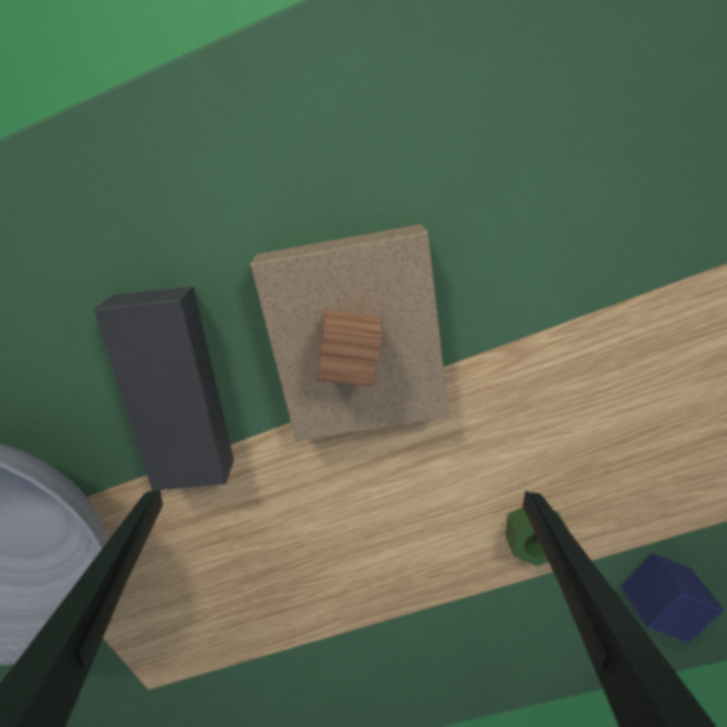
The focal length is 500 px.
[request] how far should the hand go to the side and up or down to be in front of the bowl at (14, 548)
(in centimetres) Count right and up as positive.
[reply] [-25, -21]
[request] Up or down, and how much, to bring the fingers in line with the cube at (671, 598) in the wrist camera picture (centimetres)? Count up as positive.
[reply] -23
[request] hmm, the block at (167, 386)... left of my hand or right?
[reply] left
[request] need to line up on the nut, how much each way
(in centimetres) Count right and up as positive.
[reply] [13, -18]
